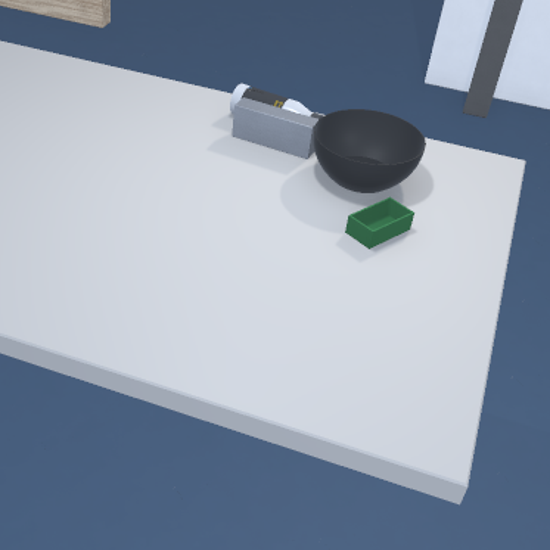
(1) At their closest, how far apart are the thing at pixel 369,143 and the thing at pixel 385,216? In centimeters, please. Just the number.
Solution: 2.3
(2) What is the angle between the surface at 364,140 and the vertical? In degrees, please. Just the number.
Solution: 34
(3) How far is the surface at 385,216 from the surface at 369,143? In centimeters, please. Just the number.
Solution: 15.1
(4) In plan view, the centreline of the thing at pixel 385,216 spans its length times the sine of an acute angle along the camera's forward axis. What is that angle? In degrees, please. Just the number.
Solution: 41
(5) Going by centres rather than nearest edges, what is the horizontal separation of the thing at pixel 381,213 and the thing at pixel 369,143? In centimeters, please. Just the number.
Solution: 12.4
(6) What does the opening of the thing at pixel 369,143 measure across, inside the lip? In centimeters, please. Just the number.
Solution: 14.1
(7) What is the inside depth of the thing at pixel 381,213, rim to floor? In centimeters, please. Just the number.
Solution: 2.3
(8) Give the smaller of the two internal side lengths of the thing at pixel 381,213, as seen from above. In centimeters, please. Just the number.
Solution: 3.6
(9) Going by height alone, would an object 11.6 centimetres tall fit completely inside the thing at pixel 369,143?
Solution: No
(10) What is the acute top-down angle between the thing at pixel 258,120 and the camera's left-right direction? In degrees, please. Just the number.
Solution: 24
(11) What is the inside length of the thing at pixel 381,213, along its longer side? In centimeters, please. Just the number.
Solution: 6.8
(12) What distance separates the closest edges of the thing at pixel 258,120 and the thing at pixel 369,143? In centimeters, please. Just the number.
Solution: 0.7
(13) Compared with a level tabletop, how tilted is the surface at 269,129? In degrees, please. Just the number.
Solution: 90
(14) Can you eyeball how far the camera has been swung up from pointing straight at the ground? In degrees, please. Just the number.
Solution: 52
